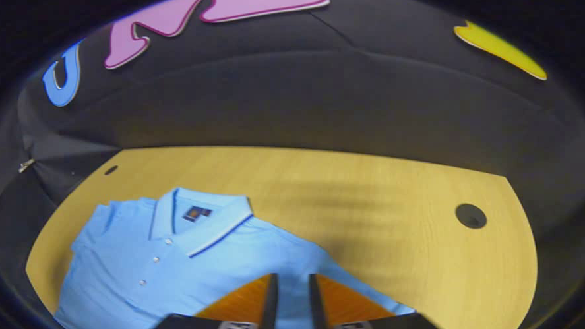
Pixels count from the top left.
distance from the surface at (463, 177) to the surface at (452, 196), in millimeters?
About 83 millimeters.
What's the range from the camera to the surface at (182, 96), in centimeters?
It's roughly 35 centimeters from the lens.
